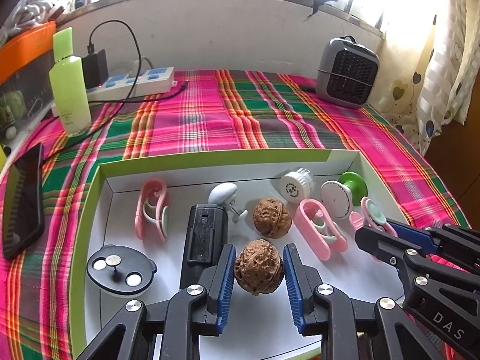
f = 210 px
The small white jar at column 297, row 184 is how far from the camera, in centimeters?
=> Approximately 15.9 centimeters.
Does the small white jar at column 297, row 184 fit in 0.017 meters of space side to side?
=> no
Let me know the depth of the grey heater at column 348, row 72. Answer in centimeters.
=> Roughly 30.0 centimeters.
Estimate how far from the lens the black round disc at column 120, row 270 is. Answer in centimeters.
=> About 9.8 centimeters.
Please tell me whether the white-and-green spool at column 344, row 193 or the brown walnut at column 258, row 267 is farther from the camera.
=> the white-and-green spool
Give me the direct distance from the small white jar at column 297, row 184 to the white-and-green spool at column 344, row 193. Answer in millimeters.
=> I'd say 38 millimeters.
